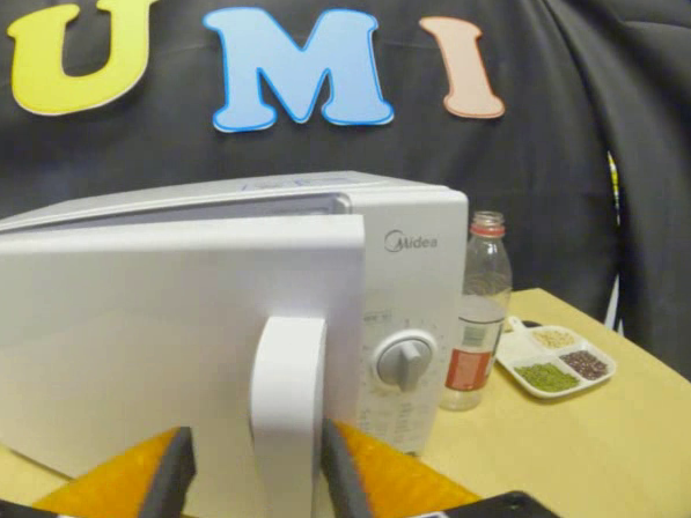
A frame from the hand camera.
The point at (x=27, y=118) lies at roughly 472 mm from the camera.
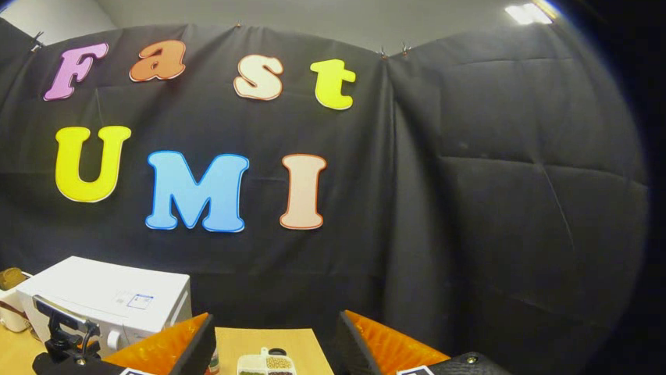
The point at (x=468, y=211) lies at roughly 689 mm from the camera.
